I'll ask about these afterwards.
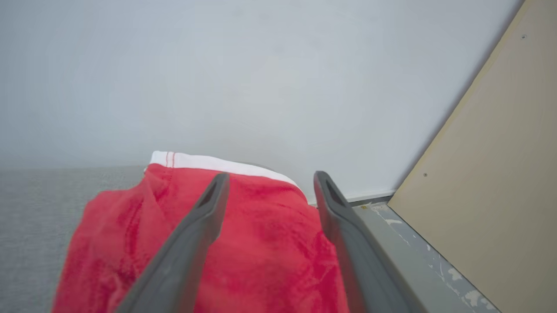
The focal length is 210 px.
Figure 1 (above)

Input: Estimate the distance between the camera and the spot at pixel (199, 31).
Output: Looks like 291 mm.
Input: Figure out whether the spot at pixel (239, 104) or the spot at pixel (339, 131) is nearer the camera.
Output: It looks like the spot at pixel (239, 104) is nearer.
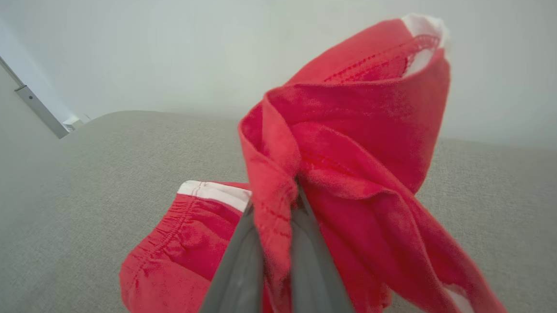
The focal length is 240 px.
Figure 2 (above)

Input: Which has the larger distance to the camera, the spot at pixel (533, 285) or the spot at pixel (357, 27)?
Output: The spot at pixel (357, 27), it's more distant.
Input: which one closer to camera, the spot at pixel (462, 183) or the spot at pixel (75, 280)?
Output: The spot at pixel (75, 280), by the look of it.
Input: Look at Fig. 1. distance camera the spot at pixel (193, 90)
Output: Estimated at 336 mm.
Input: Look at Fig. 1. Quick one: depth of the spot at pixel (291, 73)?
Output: Approximately 375 mm.
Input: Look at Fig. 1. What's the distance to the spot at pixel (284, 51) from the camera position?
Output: Around 348 mm.
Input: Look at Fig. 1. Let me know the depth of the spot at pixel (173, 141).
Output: Around 377 mm.
